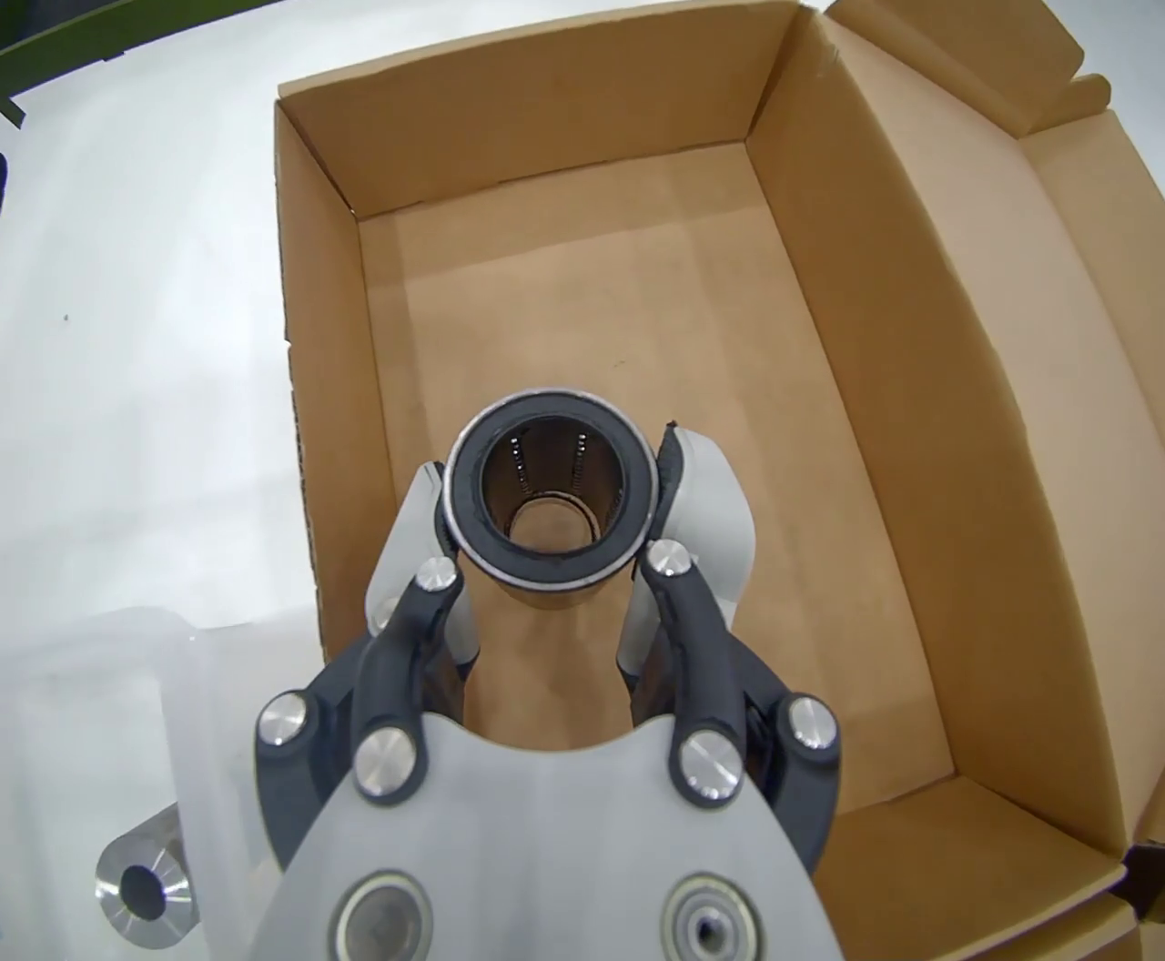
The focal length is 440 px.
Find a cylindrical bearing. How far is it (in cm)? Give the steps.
Pixel: (553, 571)
Edge pixels: (474, 418), (627, 563)
Span in the image = √((627 - 474)² + (563 - 418)²) = 211 px
Physical span ≈ 5.3 cm
Depth = focal length × physical span / span in the image = 440 × 5.3 / 211 = 11.1 cm
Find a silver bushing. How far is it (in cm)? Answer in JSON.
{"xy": [147, 885], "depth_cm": 11.7}
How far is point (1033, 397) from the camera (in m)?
0.123
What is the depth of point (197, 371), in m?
0.205
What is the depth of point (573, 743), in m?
0.166
